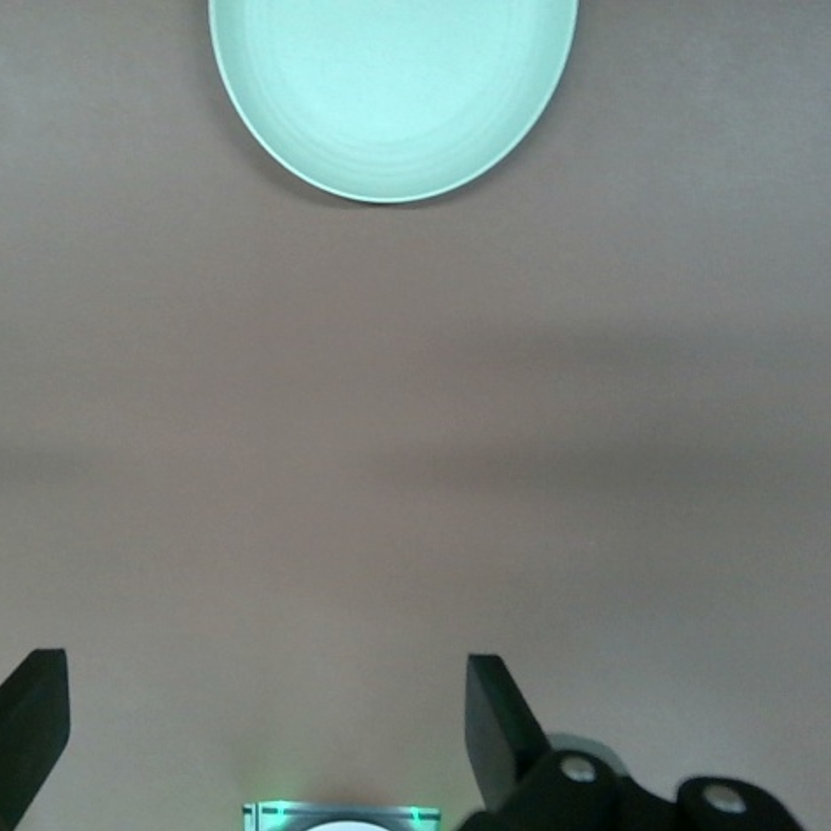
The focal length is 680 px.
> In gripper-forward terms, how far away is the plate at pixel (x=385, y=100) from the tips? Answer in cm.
Still 32 centimeters.
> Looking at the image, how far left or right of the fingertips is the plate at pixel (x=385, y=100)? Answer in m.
It comes to 0.06 meters to the right.
